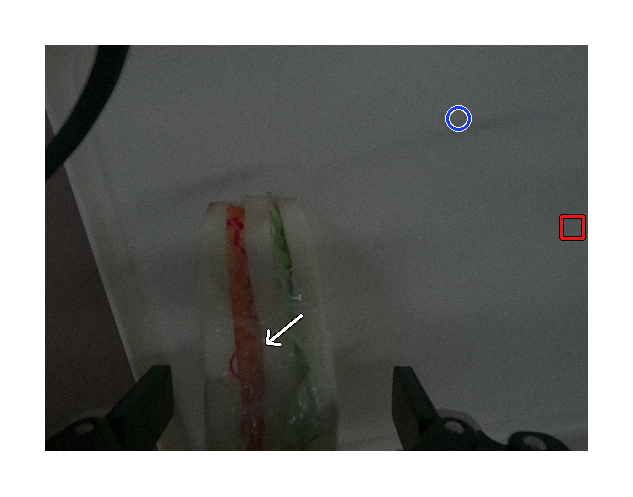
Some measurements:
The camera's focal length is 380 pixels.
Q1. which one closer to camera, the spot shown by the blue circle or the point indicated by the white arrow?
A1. The point indicated by the white arrow

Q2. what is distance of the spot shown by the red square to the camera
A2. 184 millimetres

